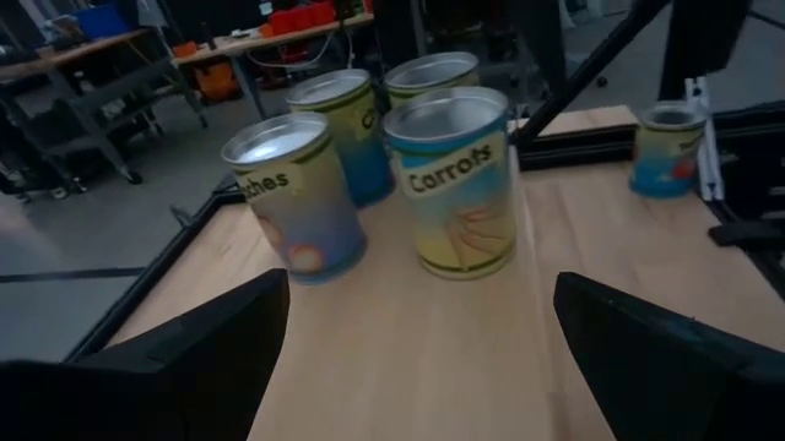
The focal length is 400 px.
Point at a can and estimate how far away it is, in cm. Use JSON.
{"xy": [445, 129], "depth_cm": 21.5}
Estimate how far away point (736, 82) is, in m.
2.45
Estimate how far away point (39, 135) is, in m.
3.26
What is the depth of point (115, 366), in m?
0.06
